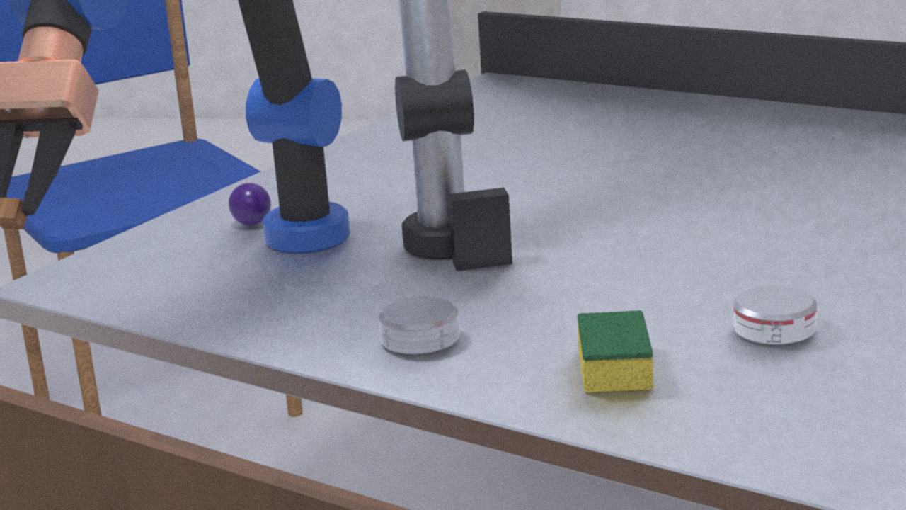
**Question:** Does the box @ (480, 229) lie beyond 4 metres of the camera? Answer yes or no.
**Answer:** No

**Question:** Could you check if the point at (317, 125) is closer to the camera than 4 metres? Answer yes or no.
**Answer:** Yes

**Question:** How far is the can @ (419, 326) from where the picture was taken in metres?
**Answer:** 1.52

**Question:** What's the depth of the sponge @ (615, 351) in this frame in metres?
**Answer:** 1.41

